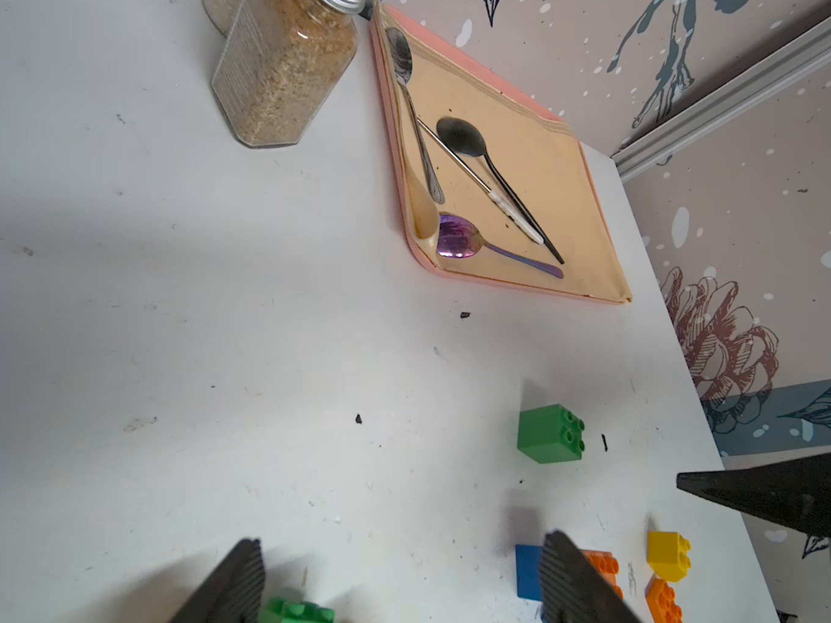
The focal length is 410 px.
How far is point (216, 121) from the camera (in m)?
0.26
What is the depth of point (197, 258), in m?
0.23
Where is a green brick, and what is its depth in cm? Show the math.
Location: (552, 427)
Edge pixels: (518, 433), (581, 433)
Size in pixels = 581 - 518 = 63 px
Actual size ~ 4.8 cm
Depth = focal length * actual size / size in pixels = 410 * 4.8 / 63 = 31.2 cm
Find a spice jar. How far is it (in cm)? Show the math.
Location: (288, 52)
Edge pixels: (233, 25), (345, 67)
Size in pixels = sqrt((345 - 233)**2 + (67 - 25)**2) = 120 px
Actual size ~ 6.3 cm
Depth = focal length * actual size / size in pixels = 410 * 6.3 / 120 = 21.5 cm
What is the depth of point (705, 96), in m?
0.68
